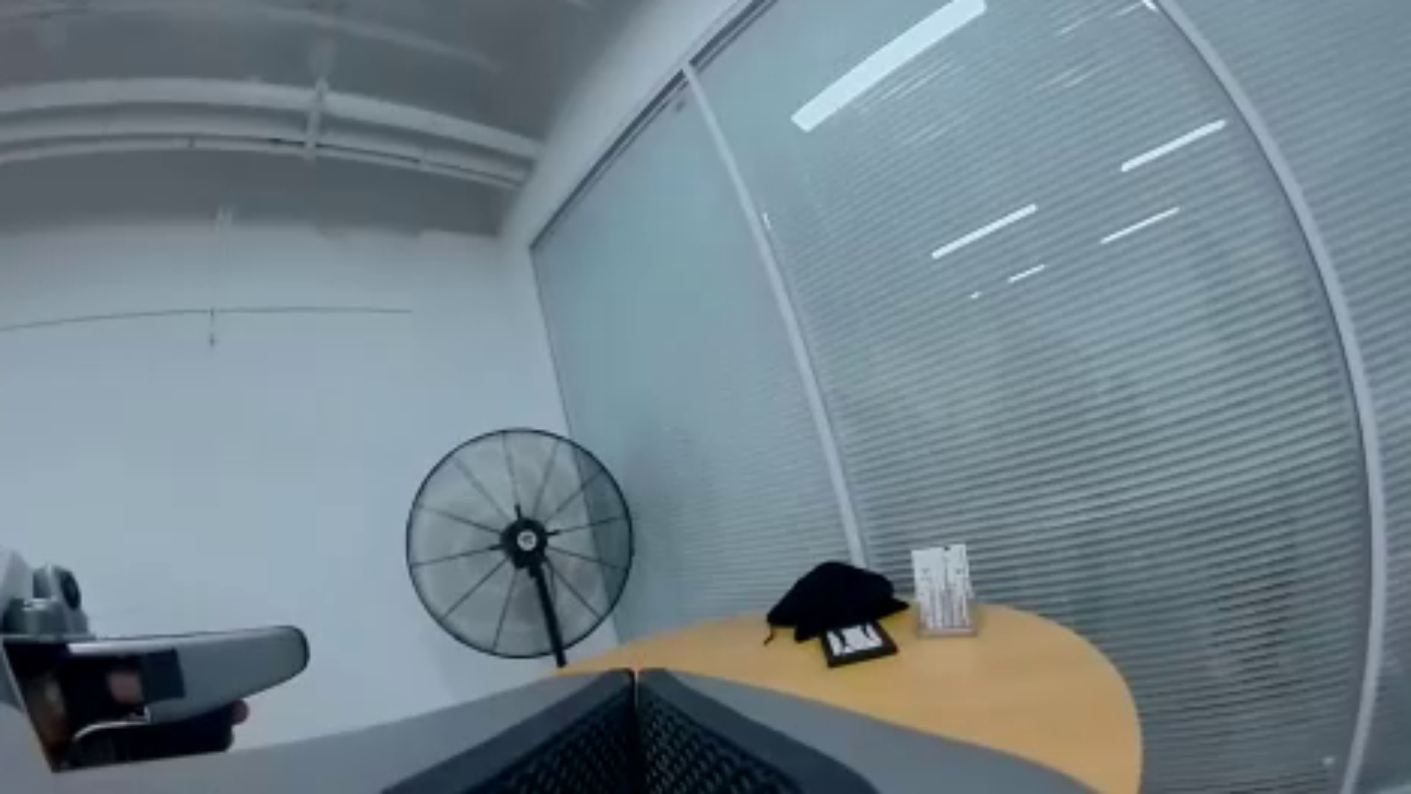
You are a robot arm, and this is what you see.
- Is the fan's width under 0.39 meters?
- No
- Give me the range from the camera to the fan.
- 1.50 meters
